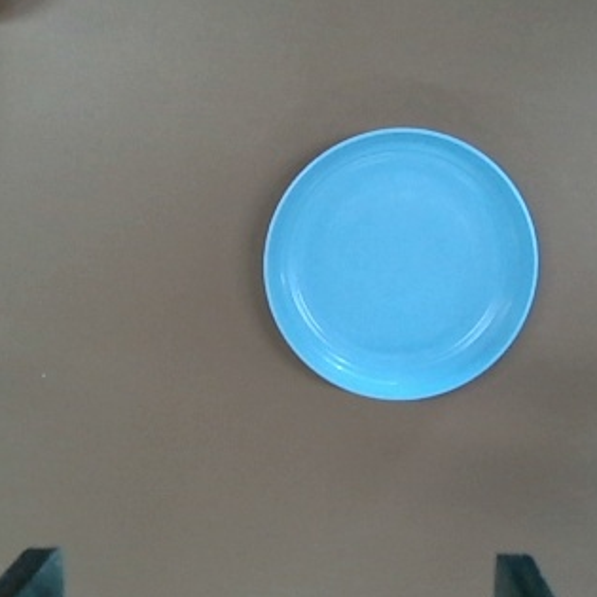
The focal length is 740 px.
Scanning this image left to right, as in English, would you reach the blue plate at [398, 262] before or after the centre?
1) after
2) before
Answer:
1
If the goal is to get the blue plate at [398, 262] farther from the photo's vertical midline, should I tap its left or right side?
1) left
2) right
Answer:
1
